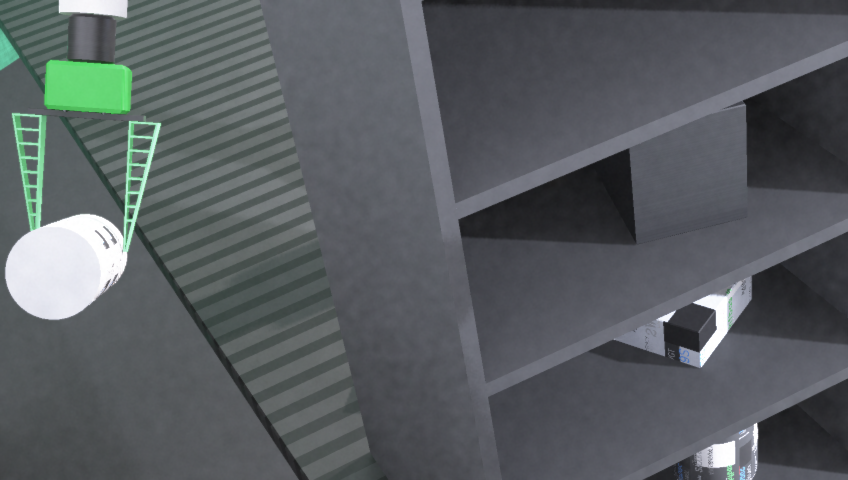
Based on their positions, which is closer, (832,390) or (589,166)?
(589,166)

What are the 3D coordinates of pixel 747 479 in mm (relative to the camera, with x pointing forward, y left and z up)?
(1201, -274, -203)

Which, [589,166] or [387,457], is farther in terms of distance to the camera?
[387,457]

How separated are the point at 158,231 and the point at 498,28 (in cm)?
77.0

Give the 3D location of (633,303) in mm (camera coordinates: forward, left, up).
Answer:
(968, -143, -43)

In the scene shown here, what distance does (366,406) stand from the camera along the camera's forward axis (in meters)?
1.255

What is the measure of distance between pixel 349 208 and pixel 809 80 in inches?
14.05

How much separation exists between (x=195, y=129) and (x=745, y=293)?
2.942ft

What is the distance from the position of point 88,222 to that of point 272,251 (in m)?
0.372

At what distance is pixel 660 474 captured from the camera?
1.232m

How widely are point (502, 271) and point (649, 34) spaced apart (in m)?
0.197

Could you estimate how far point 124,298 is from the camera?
302.6 centimetres

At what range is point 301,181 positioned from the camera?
170.1 cm

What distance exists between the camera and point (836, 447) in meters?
1.227

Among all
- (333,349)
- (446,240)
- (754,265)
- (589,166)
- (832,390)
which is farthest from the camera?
(333,349)

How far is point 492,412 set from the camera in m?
1.114

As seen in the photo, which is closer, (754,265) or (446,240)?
(446,240)

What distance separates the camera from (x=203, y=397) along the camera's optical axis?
8.977 feet

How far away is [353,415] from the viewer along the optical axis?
136.6cm

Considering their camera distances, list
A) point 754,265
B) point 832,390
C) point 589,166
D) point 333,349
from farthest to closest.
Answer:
point 333,349, point 832,390, point 589,166, point 754,265

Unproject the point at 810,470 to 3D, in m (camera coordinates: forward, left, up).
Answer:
(1.210, -0.330, -0.197)

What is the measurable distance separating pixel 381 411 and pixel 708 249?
1.119 feet

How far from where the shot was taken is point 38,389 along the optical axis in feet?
9.282
